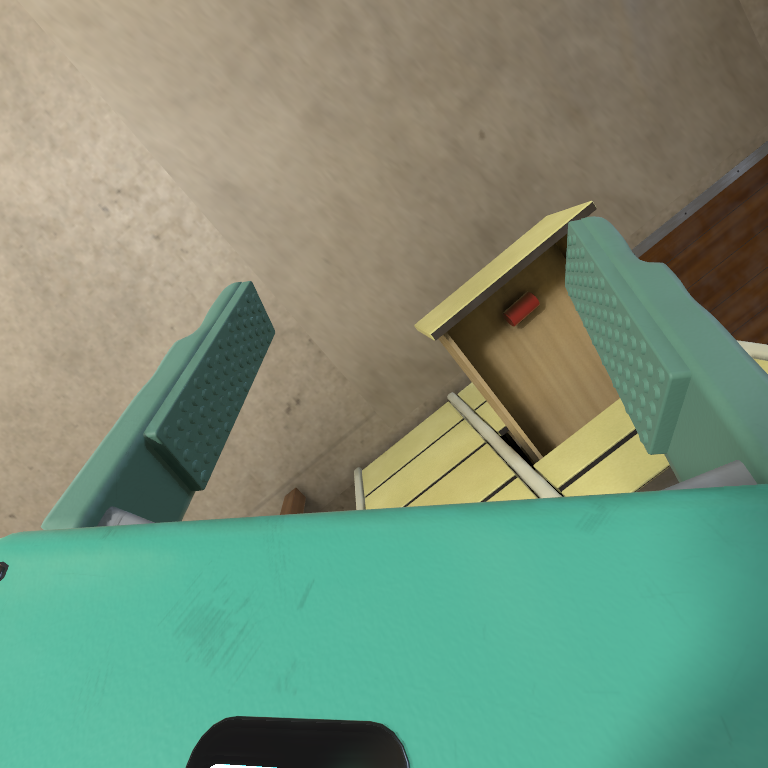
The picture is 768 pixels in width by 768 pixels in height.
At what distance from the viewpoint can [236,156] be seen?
1.016 metres

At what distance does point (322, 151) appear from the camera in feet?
3.383

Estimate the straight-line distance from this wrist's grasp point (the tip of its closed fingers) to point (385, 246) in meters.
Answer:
1.005

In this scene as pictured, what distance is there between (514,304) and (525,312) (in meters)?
0.024

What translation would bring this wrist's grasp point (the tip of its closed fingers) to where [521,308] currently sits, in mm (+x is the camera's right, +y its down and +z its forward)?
(233, -98, 602)

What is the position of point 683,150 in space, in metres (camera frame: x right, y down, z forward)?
(0.781, -0.609, 1.112)

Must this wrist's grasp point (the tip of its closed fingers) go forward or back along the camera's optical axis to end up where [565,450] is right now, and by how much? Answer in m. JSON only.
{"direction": "forward", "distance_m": 0.536}

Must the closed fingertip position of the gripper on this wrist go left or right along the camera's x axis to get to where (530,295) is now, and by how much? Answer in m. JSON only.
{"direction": "right", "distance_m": 0.249}

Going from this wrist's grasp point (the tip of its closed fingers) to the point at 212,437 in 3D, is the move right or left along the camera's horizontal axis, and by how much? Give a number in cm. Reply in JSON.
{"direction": "left", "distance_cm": 5.2}

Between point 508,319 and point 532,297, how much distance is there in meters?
0.054

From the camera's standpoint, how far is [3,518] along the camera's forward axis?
3.803 feet

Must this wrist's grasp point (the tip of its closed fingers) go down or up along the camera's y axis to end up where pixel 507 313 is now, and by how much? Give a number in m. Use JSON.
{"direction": "up", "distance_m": 0.090}

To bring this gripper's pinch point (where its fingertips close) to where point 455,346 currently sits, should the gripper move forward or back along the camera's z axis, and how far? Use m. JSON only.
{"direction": "forward", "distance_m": 0.539}

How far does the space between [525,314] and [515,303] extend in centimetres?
2.6

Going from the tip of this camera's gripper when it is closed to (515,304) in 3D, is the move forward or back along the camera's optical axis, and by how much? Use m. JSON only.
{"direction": "forward", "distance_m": 0.609}

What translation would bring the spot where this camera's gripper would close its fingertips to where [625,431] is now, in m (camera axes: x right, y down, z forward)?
(0.346, 0.103, 0.481)

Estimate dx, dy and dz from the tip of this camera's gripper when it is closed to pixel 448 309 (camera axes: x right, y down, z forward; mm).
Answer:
(98, -88, 553)

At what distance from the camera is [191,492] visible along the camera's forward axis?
0.352 feet

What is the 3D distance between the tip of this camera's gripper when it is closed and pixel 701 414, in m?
0.093

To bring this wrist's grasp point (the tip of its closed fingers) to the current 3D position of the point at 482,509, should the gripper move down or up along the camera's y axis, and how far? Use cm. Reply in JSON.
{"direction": "down", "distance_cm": 4.8}
